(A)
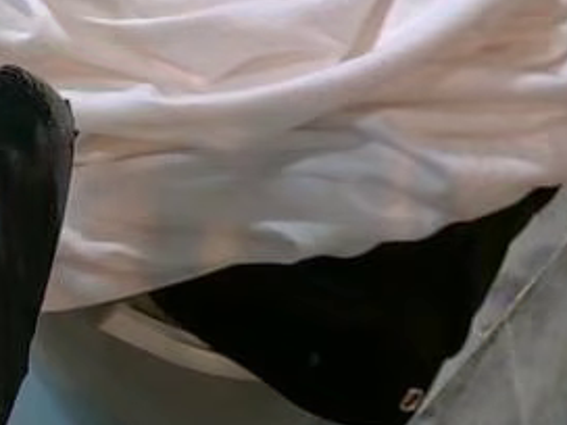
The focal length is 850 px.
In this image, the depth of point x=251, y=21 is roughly 29.5 cm.
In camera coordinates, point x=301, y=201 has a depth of 29.8 cm.
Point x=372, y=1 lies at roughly 30.1 cm from the camera.
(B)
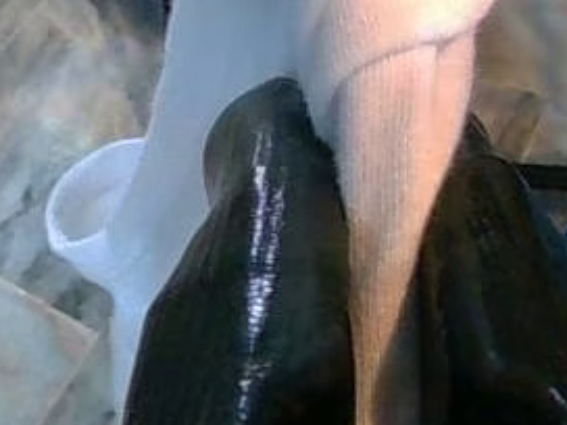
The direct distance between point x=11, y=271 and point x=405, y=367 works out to 87.1 cm.
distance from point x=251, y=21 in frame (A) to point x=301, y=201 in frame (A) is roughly 6.5 cm
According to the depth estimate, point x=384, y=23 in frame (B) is 6.7 cm from the camera.
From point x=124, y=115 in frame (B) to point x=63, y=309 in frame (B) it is 23.1 cm.
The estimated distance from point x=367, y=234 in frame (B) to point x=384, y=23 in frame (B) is 1.7 cm.
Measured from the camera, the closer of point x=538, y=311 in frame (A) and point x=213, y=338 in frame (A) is point x=213, y=338 in frame (A).
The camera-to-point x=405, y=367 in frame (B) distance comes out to 6.7 cm.
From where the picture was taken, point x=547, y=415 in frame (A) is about 93.9 cm away.
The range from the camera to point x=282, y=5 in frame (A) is 30.0 cm.
